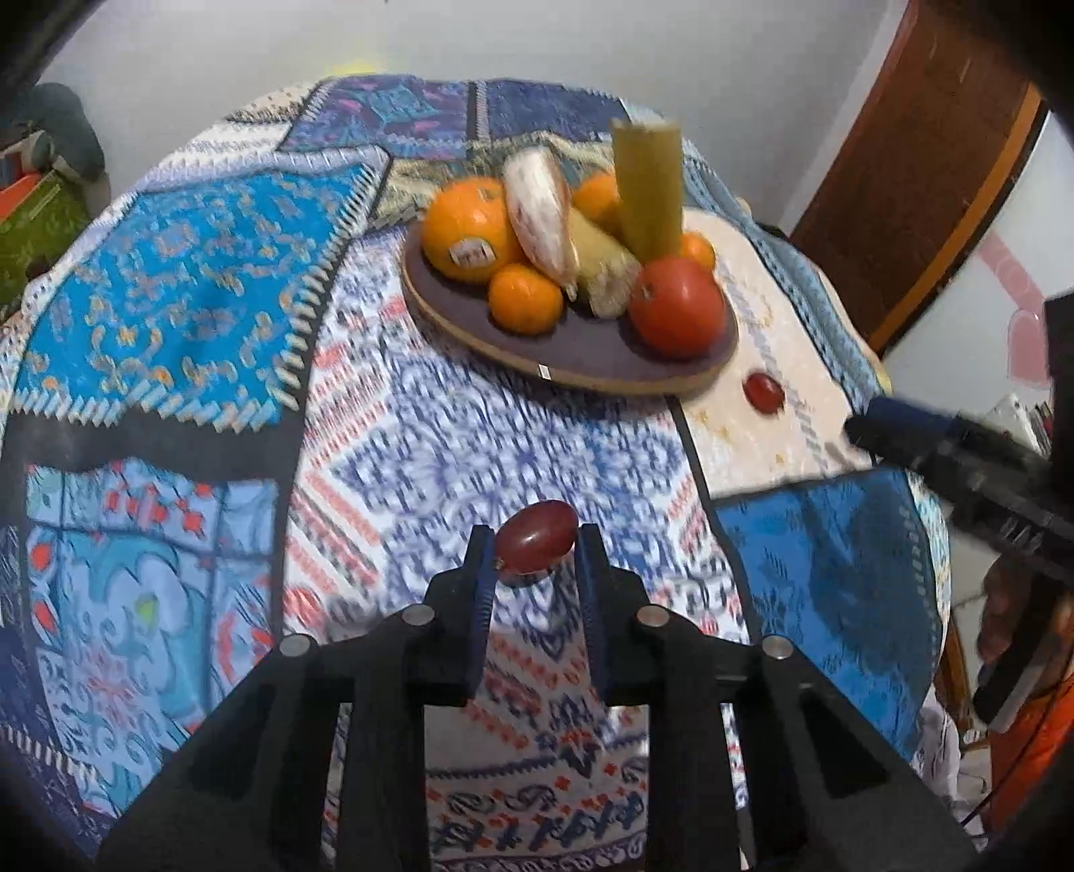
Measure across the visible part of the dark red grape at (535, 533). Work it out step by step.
True size ≈ 2.0 cm
Endpoints: (528, 505), (544, 569)
Size in the image = sqrt((544 - 528)^2 + (569 - 505)^2) = 66 px
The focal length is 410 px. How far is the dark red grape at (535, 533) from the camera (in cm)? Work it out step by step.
Distance from the camera = focal length * true size / size in the image = 410 * 2.0 / 66 = 12.4 cm
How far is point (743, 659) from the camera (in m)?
0.07
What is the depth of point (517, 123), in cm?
38.0
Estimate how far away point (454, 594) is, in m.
0.09
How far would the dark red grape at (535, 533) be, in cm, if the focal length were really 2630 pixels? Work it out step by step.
Distance from the camera = focal length * true size / size in the image = 2630 * 2.0 / 66 = 79.7 cm
